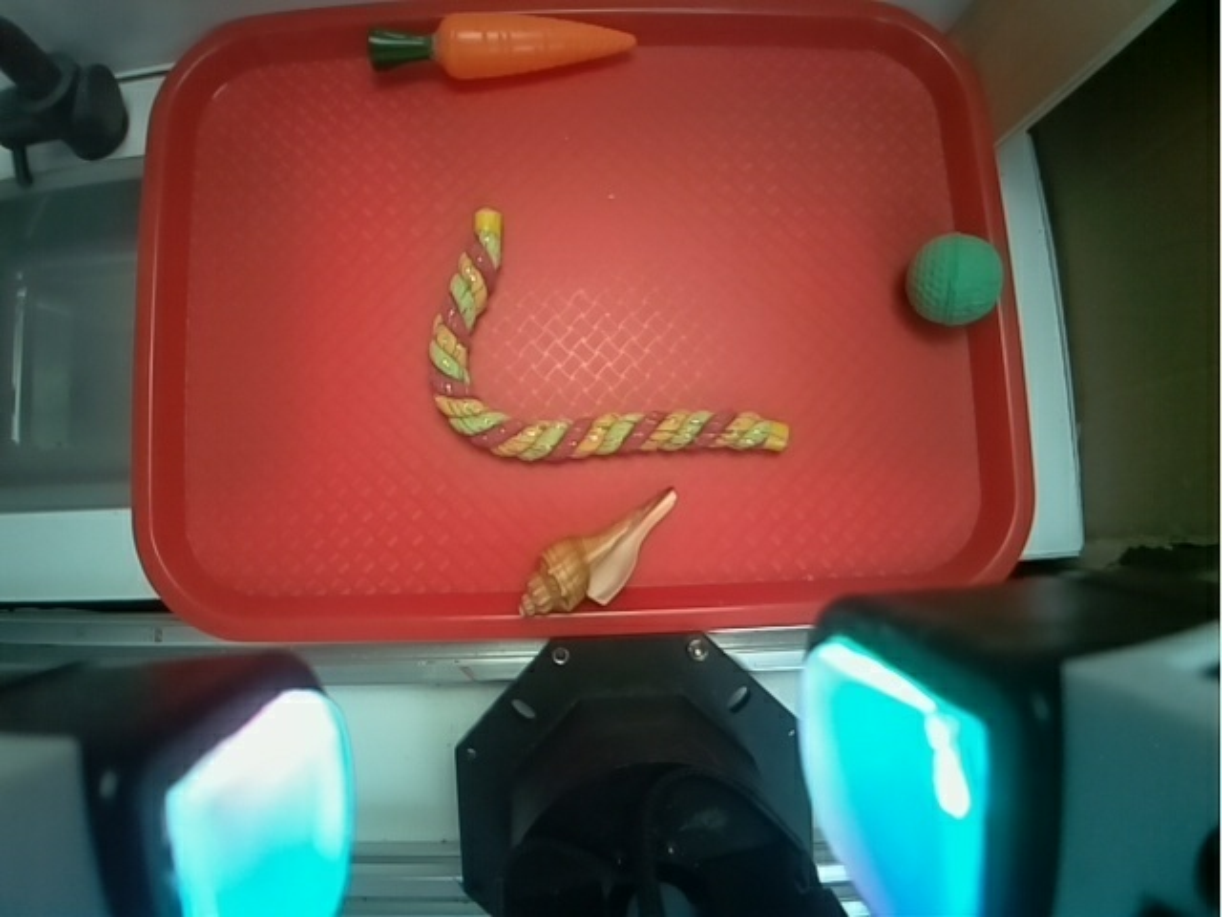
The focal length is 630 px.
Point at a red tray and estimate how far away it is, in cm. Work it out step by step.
Pixel: (285, 287)
Opposite edges: (138, 325), (1013, 310)
Size in the image = √((1013 − 138)² + (325 − 310)²) = 875 px
True size ≈ 42.5 cm
Distance = focal length × true size / size in the image = 630 × 42.5 / 875 = 30.6 cm
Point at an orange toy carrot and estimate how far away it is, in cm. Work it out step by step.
Pixel: (510, 42)
Opposite edges: (369, 47), (632, 47)
Size in the image = 632 − 369 = 263 px
True size ≈ 13.4 cm
Distance = focal length × true size / size in the image = 630 × 13.4 / 263 = 32.1 cm
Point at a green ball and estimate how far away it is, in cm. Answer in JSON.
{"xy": [953, 281], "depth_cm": 28.5}
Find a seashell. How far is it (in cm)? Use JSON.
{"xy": [594, 554], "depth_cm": 27.8}
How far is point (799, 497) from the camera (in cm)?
30.2
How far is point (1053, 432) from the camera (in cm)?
30.9
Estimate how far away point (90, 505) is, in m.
0.311
